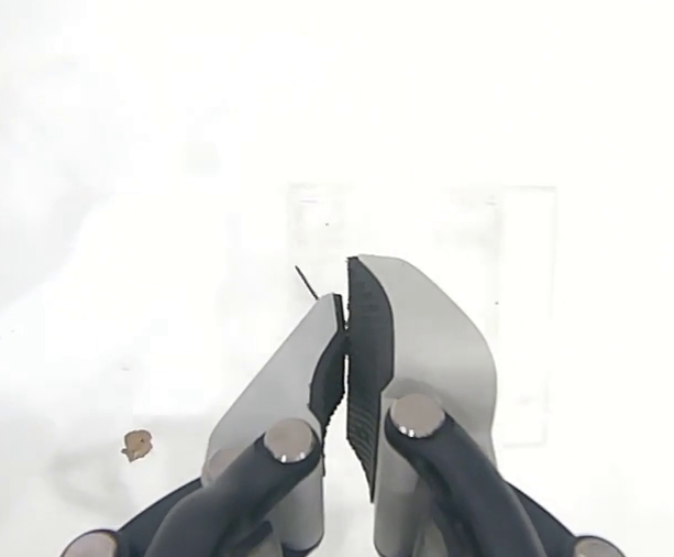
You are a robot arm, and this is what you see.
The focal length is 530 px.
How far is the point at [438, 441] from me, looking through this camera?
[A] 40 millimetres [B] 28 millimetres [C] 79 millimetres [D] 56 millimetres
C
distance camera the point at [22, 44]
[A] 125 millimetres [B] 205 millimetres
B
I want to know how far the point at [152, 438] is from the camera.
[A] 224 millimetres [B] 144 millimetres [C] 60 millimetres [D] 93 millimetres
A
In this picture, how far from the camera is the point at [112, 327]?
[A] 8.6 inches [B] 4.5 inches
A
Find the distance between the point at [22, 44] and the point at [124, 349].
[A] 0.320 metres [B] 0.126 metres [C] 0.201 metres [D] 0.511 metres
B
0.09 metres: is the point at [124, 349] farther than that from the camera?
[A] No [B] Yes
B
